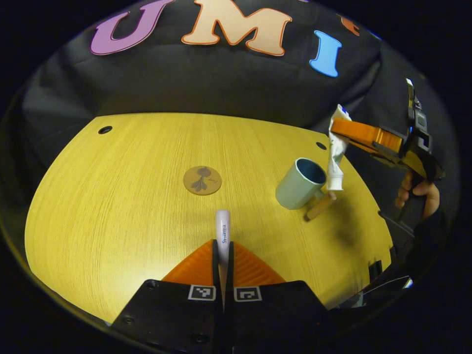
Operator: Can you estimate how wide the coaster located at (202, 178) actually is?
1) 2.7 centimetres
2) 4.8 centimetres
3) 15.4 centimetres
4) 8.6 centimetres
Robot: 4
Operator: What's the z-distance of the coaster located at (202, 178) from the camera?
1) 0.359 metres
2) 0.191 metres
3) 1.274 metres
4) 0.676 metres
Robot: 1
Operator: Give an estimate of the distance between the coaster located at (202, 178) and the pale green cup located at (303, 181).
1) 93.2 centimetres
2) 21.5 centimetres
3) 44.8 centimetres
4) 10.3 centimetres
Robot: 2
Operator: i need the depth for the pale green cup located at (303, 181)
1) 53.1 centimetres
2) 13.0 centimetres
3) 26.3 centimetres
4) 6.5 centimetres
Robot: 3
